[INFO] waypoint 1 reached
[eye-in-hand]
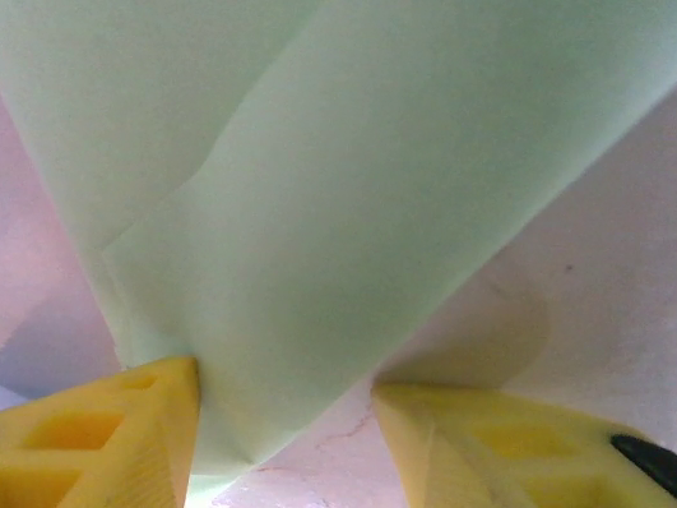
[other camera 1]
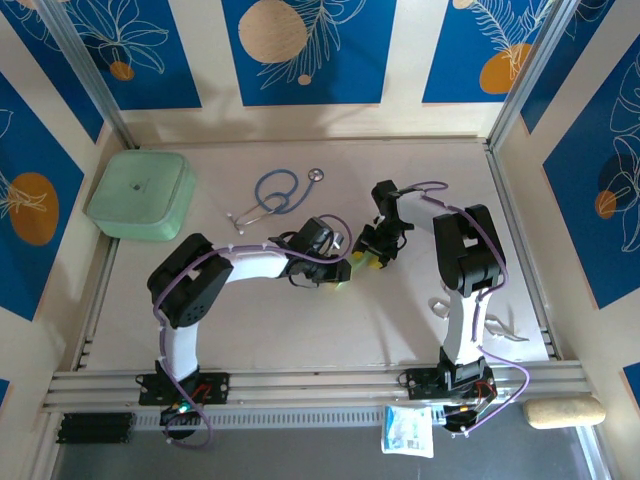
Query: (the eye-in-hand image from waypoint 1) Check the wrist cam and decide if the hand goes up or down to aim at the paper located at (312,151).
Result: up
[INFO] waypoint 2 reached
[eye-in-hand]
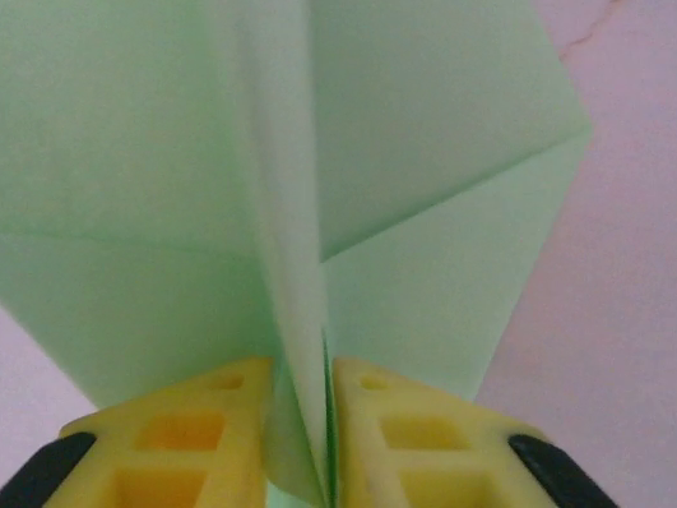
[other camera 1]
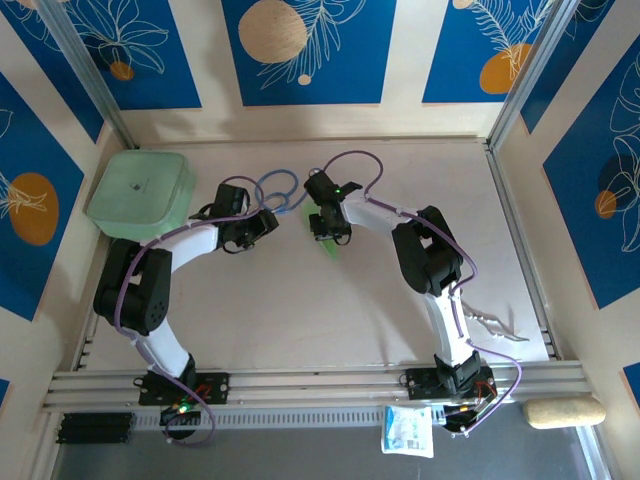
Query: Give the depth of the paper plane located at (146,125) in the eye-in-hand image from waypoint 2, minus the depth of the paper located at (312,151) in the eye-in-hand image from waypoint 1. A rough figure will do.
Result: 45 mm
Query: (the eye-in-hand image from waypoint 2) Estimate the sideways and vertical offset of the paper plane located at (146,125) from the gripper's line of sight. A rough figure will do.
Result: 31 mm left / 41 mm up
